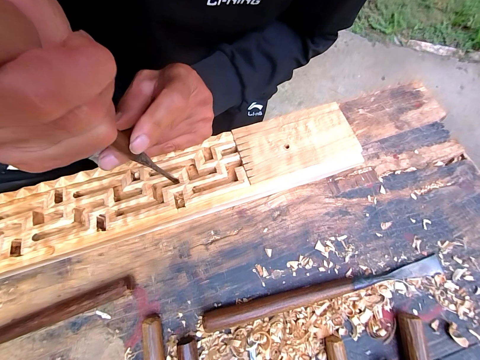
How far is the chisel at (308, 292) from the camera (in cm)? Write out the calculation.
Opposite edges: (202, 322), (440, 262)
Real size ≈ 24.8 cm
Size in the image = √((440 - 202)² + (322 - 262)²) = 245 px
Focal length ≈ 220 px
Depth = focal length · real size / size in the image = 220 · 24.8 / 245 = 22.3 cm
